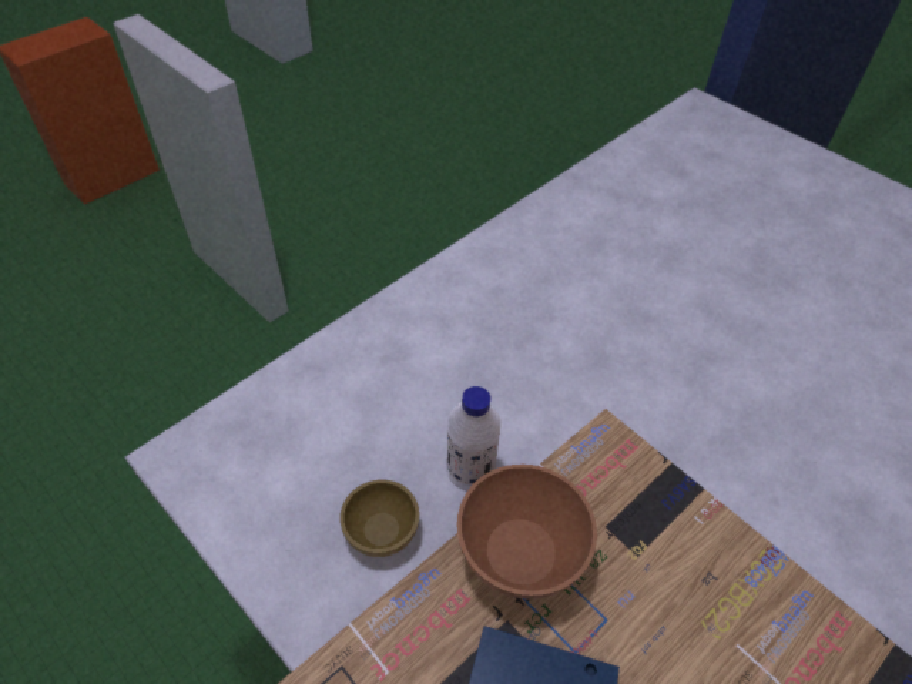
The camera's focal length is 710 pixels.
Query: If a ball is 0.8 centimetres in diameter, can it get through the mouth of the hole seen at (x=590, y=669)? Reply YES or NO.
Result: YES
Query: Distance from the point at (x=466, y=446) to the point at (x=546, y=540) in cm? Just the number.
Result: 14.2
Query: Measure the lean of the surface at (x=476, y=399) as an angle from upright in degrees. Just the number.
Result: 90
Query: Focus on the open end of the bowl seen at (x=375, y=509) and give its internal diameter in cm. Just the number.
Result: 7.7
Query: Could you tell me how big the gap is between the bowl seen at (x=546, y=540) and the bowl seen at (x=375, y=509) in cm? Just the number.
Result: 4.8
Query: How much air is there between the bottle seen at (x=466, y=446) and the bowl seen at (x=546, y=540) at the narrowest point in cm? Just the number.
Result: 1.8
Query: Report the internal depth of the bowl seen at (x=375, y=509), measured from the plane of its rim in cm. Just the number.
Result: 3.6
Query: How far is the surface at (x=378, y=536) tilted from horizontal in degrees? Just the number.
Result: 1
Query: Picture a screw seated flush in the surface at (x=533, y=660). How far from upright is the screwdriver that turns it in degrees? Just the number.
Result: 0
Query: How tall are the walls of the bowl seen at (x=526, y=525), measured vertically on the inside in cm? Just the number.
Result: 6.3
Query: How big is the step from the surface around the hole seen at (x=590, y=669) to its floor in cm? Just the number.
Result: 1.0
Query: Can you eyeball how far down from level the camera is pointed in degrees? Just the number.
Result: 50
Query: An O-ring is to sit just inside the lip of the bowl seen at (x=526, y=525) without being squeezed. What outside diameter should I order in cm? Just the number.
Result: 13.5
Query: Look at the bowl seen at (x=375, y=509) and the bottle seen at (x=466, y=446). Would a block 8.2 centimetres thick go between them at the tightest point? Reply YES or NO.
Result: NO
